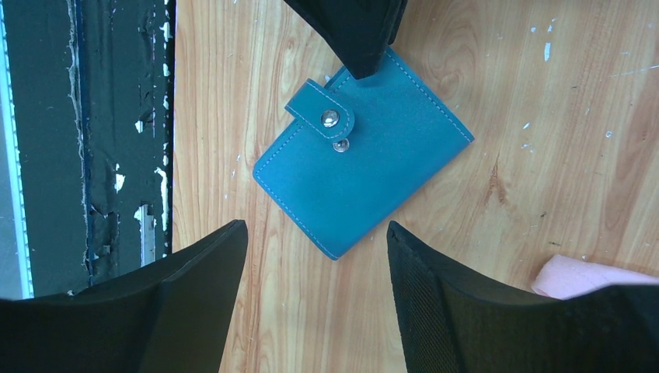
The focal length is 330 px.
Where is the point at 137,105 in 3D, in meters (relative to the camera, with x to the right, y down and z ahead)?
(-0.125, -0.052, 0.219)

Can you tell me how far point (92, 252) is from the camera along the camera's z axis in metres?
0.25

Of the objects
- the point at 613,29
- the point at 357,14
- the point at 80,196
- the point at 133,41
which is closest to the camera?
the point at 357,14

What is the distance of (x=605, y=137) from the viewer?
0.570 feet

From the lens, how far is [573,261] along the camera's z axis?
7.19 inches

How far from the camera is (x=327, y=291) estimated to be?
22.2 cm

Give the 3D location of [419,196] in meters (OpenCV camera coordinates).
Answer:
(0.055, 0.007, 0.198)

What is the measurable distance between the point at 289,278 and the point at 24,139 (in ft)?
0.70

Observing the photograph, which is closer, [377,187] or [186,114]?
[377,187]

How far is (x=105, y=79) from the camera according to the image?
0.22 meters

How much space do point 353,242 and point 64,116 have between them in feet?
0.70

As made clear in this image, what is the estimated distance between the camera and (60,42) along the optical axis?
216 millimetres

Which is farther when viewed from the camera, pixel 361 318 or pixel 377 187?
pixel 361 318

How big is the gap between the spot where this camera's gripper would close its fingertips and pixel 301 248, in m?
0.07

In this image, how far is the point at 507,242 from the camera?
19.4 centimetres

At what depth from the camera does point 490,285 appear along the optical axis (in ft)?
0.26

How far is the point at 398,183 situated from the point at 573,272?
10.6cm

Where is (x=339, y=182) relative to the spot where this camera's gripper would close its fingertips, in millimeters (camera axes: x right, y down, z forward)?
(13, -21, 36)

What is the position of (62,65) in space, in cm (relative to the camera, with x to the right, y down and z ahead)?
(-17.5, -7.9, 21.9)

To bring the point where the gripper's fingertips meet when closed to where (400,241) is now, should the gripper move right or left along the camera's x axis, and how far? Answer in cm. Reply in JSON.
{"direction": "right", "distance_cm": 3.2}

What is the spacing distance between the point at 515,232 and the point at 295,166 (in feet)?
0.43

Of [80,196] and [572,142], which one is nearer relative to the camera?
[572,142]

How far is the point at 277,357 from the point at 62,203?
0.19m

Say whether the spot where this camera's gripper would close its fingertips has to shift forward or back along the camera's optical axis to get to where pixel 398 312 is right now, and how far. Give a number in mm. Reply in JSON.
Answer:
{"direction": "back", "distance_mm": 28}

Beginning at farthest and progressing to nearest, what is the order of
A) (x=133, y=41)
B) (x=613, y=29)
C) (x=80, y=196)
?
1. (x=80, y=196)
2. (x=133, y=41)
3. (x=613, y=29)

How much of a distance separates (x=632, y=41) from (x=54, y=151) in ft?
1.16

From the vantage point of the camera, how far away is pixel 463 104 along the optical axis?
0.601 feet
